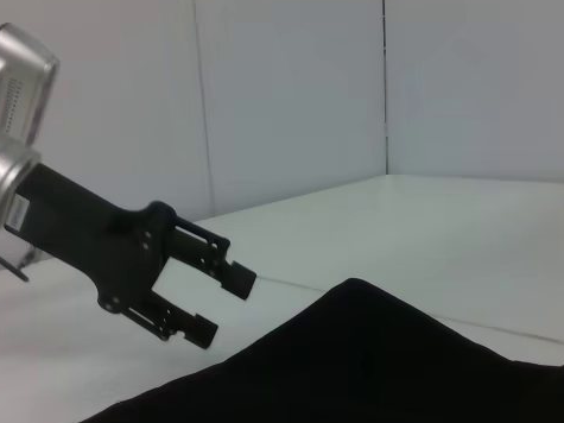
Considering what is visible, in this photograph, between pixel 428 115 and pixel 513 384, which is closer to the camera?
pixel 513 384

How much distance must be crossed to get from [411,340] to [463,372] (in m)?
0.037

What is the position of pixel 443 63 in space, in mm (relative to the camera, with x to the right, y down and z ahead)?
(261, -239, 1180)

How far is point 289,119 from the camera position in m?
1.124

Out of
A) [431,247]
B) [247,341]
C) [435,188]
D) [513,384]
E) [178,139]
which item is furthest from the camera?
[435,188]

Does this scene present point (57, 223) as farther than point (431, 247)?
No

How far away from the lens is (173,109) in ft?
3.207

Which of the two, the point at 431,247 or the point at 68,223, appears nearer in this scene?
the point at 68,223

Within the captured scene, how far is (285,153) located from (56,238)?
705 mm

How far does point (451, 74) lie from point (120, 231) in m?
0.846

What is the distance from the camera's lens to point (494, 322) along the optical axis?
1.774ft

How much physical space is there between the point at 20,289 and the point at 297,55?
57.7 centimetres

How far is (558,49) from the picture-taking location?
1046mm

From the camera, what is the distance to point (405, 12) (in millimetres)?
1209

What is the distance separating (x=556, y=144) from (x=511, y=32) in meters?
0.179

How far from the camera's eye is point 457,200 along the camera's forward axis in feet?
3.403

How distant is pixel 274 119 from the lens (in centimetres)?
110.5

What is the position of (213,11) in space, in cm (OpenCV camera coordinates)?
(-9.4, -27.4, 99.9)

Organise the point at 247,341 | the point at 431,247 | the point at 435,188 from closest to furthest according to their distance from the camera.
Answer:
the point at 247,341 < the point at 431,247 < the point at 435,188

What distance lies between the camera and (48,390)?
47.6 cm

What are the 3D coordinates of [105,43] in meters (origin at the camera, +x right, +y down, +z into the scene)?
(-0.218, -0.206, 0.895)

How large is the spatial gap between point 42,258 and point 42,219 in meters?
0.437

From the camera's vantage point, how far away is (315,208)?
105.5 cm
